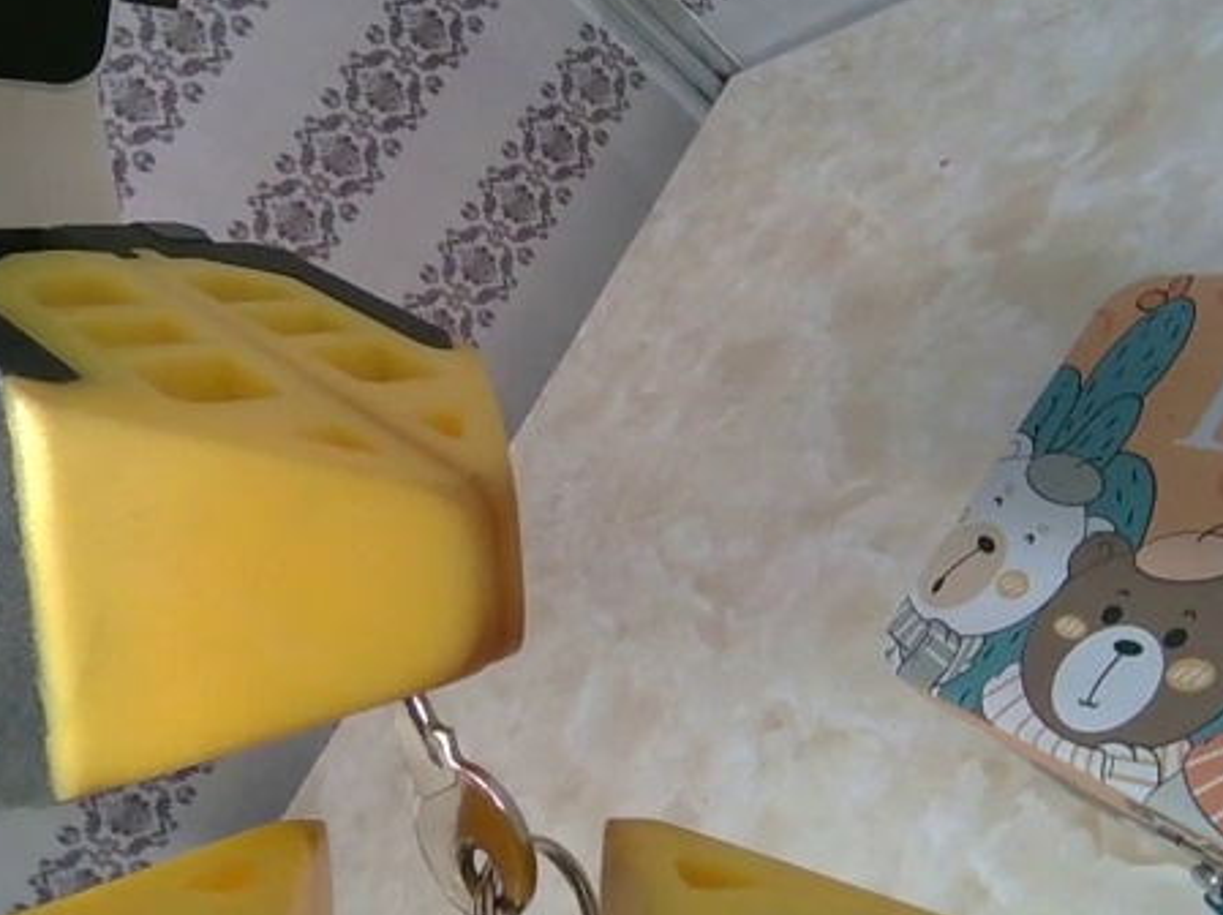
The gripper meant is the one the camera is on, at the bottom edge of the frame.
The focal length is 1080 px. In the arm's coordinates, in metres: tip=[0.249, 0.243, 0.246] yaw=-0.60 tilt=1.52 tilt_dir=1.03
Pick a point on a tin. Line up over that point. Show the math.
Tin: pixel (1180, 513)
Spot straight below the gripper: (468, 873)
Offset right in the image ≈ 0.065 m
Offset up in the image ≈ 0.139 m
Image right, in the arm's axes = (cos(yaw), sin(yaw)) = (cos(-0.60), sin(-0.60)) = (0.825, -0.565)
Image up, in the arm's axes = (-sin(yaw), cos(yaw)) = (0.565, 0.825)
Move = offset right × image right + offset up × image up = 0.065 × (0.825, -0.565) + 0.139 × (0.565, 0.825) = (0.132, 0.078) m
New position = tip + move = (0.249, 0.243) + (0.132, 0.078) = (0.381, 0.321) m
Length of the move = √(0.132² + 0.078²) = 0.153 m
Lined up before the move (within 0.02 m)? 0.153 ≥ 0.02, so no
